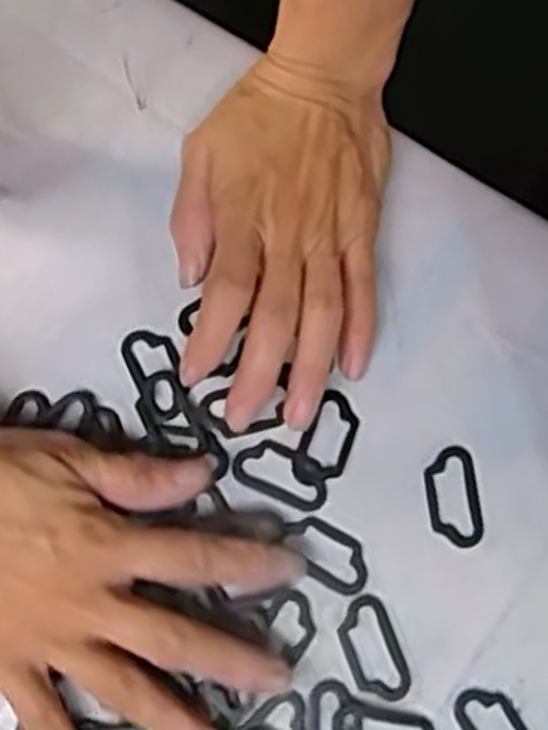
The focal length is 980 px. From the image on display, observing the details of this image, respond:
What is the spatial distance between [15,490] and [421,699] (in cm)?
17.0

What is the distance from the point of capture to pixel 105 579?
1.167 ft

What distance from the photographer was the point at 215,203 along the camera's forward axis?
0.387 m

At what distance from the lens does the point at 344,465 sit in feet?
1.296

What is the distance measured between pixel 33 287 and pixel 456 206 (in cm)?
18.1

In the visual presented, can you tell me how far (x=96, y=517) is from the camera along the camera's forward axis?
1.169ft

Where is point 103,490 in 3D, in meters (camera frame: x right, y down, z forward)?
(-0.062, 0.045, 0.369)

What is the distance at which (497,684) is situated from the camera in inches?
15.02

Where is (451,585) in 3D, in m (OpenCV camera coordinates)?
(0.069, 0.085, 0.388)

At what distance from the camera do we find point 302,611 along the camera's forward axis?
0.387m

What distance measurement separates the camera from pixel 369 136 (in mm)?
399

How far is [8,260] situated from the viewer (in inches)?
16.27

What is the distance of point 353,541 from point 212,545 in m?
0.060

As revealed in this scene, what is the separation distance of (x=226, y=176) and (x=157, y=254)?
4.9 centimetres

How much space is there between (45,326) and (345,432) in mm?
130

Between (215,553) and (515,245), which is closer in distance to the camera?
(215,553)

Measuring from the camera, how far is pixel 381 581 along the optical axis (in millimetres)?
389

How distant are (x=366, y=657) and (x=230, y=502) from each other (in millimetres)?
78

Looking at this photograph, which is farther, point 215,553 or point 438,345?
point 438,345

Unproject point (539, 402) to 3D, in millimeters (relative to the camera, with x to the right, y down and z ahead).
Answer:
(109, 15, 400)
